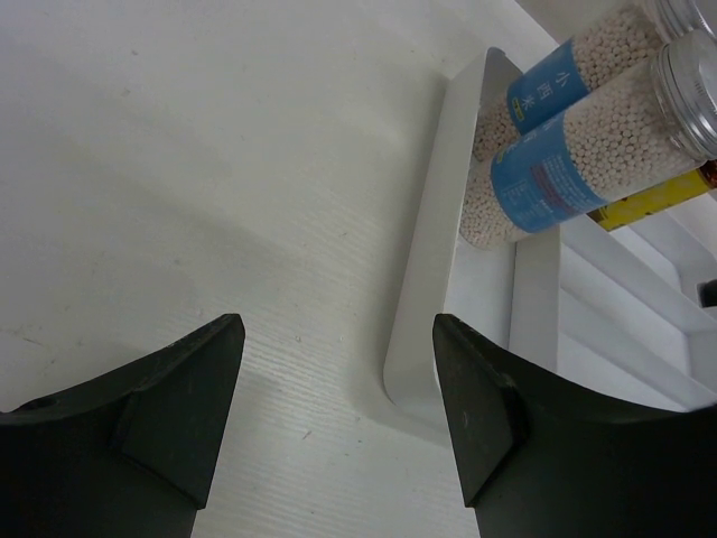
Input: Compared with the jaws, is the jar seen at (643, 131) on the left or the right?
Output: right
